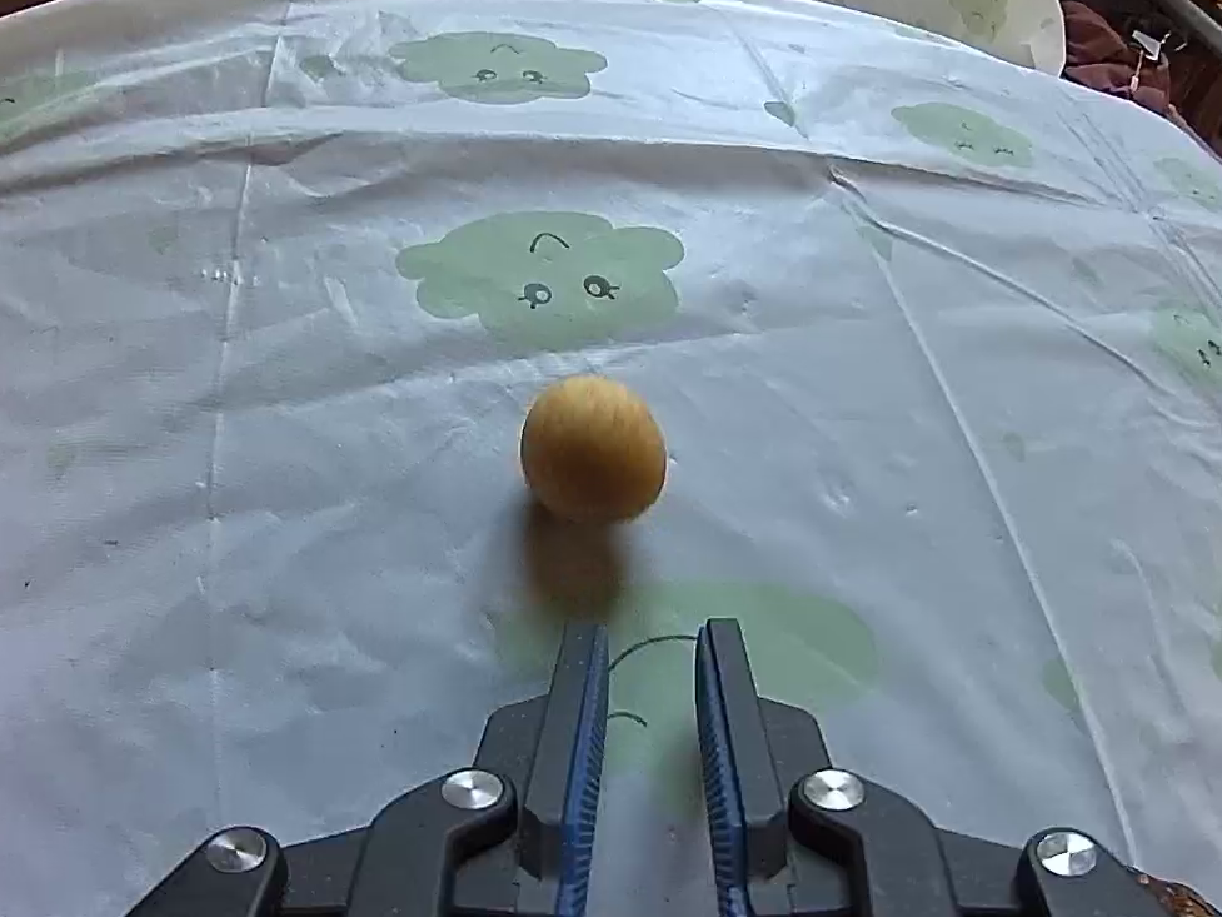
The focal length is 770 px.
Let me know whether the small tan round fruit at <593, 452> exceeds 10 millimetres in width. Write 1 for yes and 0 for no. 1
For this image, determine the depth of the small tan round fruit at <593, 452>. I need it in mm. Relative to the camera, the small tan round fruit at <593, 452> sits at a depth of 125 millimetres.
